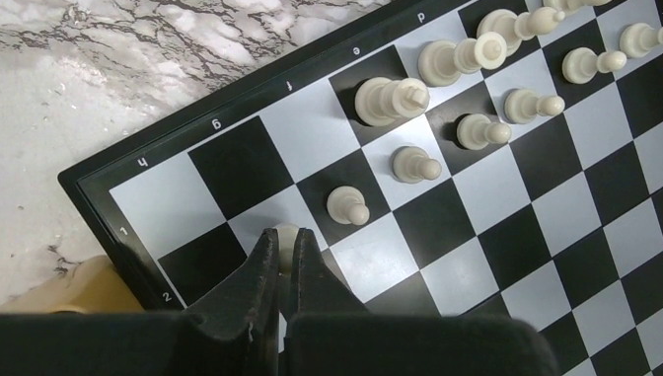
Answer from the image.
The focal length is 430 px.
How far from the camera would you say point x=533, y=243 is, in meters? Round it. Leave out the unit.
0.21
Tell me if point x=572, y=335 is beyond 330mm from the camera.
no
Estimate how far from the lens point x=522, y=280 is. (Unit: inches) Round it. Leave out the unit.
8
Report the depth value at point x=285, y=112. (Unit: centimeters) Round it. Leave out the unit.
17
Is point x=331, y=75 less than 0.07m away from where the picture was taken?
no
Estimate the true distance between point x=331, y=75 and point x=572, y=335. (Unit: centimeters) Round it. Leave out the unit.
18
